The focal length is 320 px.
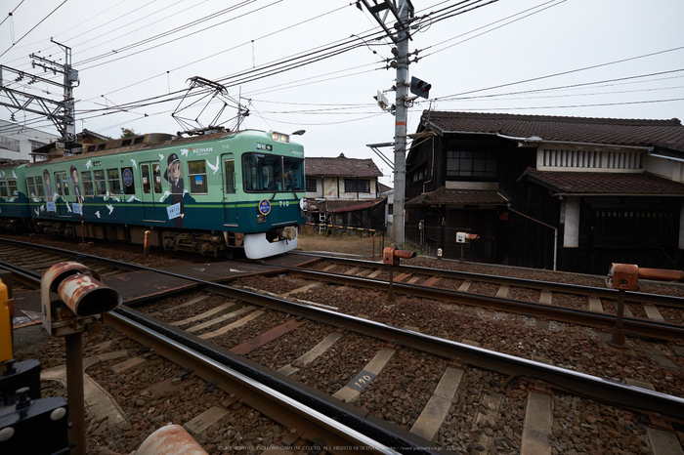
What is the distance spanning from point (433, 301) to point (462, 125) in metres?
11.0

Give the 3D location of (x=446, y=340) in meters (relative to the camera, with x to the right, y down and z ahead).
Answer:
(1.21, 1.31, 3.78)

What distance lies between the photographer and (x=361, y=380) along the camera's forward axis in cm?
337

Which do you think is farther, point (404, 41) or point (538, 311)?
point (404, 41)

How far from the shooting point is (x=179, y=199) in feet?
31.1

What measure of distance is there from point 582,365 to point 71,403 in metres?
4.67

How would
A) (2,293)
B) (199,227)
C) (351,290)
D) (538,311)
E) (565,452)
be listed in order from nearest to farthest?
(2,293) < (565,452) < (538,311) < (351,290) < (199,227)

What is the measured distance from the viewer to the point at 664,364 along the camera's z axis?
147 inches

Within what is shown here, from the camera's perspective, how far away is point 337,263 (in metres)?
8.98

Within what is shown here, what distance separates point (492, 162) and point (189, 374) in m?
14.6

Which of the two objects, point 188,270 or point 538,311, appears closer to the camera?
point 538,311

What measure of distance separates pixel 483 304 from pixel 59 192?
1666 cm

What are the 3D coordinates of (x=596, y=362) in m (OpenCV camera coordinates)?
(2.90, 1.54, 3.71)

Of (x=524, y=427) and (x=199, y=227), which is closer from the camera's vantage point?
(x=524, y=427)

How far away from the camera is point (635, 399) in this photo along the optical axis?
114 inches

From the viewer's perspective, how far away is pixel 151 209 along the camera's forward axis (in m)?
10.3

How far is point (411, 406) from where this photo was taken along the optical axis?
9.76ft

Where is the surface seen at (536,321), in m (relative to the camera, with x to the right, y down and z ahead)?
(2.98, 1.44, 4.97)

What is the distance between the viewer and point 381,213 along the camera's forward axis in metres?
25.7

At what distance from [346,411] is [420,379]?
1.04 meters

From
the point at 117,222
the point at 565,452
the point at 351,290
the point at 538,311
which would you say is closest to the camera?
the point at 565,452

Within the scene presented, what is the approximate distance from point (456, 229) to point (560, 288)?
594 centimetres

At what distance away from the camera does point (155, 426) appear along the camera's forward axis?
2.68 m
